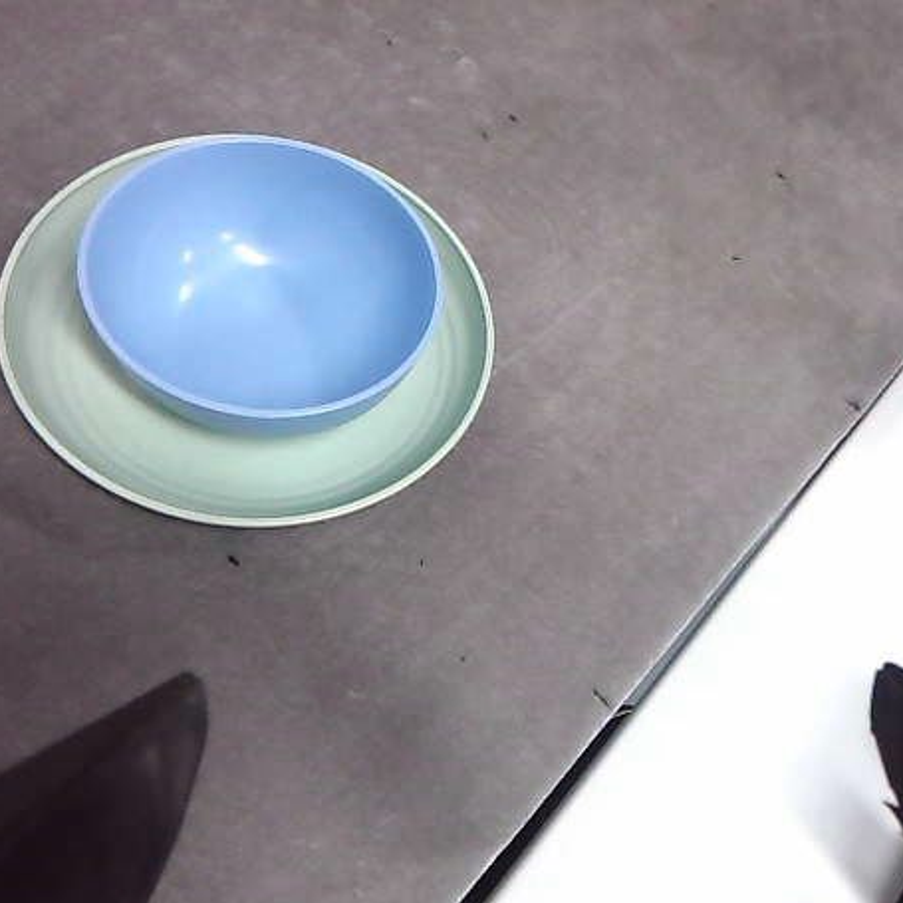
Answer: to be horizontally centred in the photo, the blue bowl near (260, 276) moves right.
The vertical direction in the picture that takes the green plate near (185, 471) to the blue bowl near (260, 276) is up.
Centring the green plate near (185, 471) horizontally in the photo means moving it to the right.
